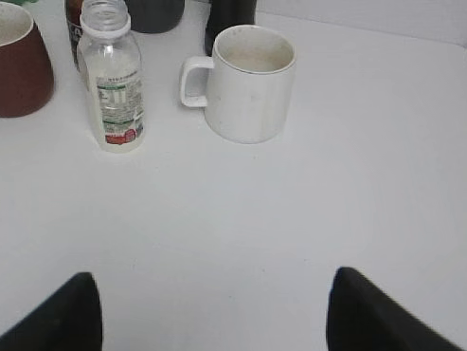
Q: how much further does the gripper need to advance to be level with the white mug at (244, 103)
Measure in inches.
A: That'd be 14 in.
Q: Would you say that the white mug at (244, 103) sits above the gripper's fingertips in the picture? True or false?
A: True.
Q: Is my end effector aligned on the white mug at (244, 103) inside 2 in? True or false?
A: True
